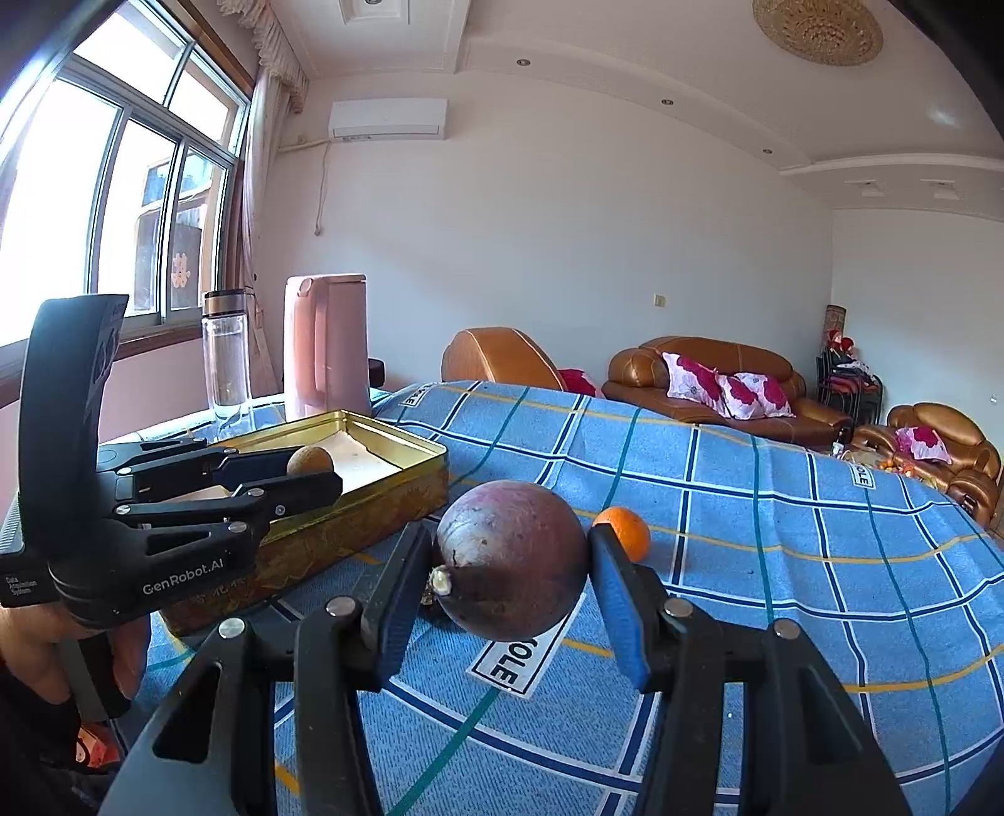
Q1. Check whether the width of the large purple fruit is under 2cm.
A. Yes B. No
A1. B

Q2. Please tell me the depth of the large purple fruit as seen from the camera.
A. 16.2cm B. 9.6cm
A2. B

